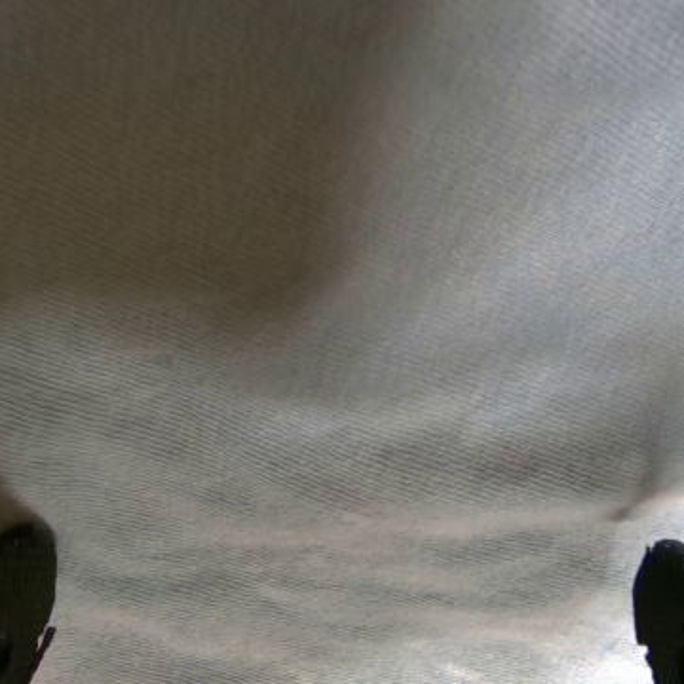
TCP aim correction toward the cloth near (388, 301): Right 0.6 cm, up 4.1 cm.
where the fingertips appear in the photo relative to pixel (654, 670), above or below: Above.
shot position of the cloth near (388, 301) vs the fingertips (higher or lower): Higher.
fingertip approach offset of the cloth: 0.6 cm.
